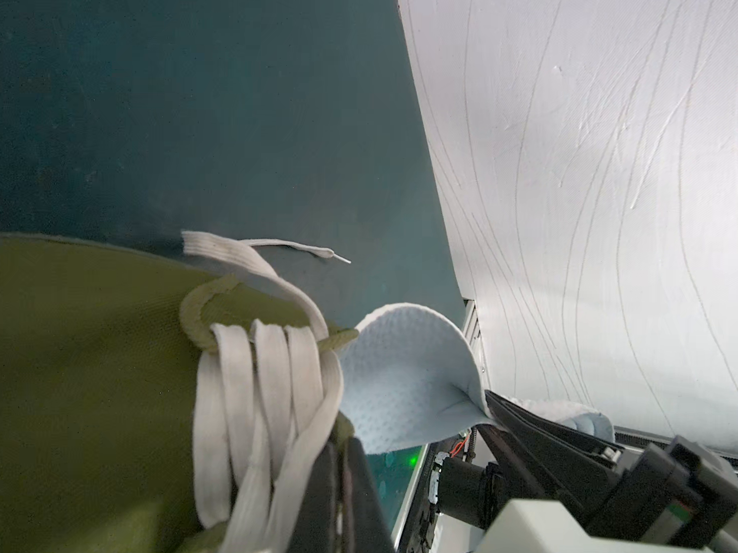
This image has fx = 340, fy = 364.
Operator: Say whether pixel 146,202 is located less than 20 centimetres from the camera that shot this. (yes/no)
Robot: Yes.
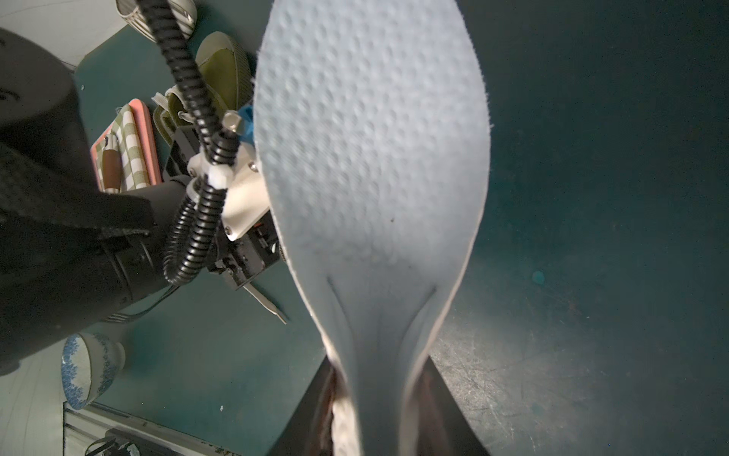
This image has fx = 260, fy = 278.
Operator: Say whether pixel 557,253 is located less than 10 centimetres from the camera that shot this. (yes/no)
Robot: No.
